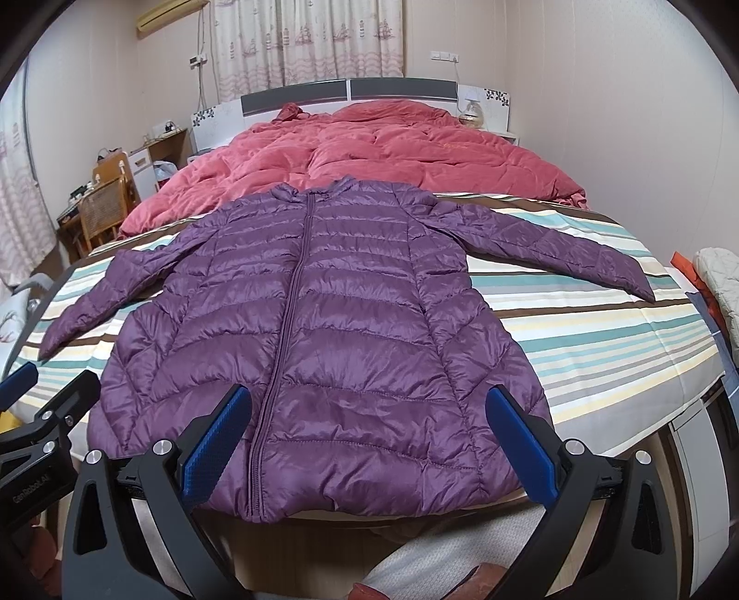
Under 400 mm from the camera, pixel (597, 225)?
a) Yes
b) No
b

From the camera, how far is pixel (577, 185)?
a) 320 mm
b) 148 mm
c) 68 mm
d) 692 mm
d

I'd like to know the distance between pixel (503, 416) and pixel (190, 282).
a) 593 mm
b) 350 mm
b

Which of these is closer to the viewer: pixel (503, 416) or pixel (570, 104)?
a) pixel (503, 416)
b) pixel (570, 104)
a

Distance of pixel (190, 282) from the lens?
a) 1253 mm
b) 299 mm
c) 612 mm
b

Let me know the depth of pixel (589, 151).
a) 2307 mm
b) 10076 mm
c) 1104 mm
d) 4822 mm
c

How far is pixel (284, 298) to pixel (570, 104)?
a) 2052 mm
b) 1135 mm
a

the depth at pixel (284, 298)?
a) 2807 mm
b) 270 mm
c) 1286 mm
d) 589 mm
b

